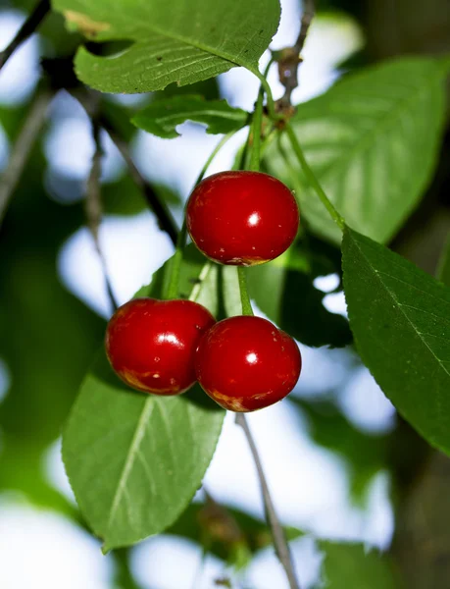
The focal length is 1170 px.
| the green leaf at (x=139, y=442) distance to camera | 24.0cm |
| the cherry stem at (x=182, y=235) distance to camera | 22.2cm |
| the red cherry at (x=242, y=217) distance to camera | 19.3cm |
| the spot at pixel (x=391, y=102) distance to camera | 30.6cm |
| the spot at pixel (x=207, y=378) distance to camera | 19.6cm |
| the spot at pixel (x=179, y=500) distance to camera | 23.5cm |
